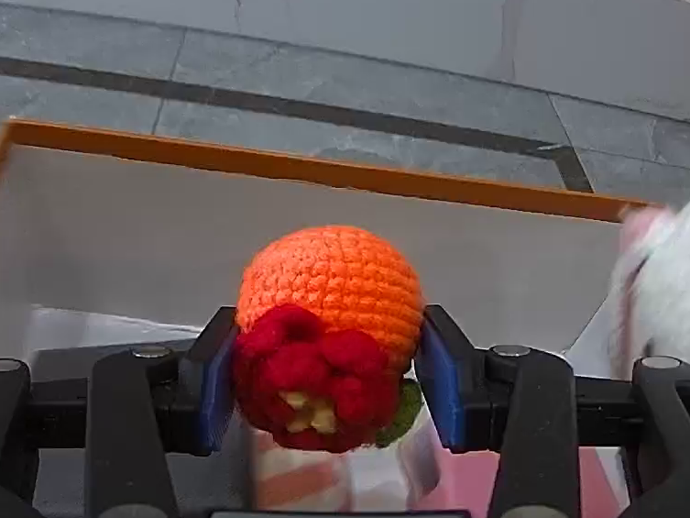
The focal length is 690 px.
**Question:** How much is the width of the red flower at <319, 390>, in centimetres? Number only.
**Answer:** 3.1

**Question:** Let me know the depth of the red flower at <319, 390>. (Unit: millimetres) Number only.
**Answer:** 113

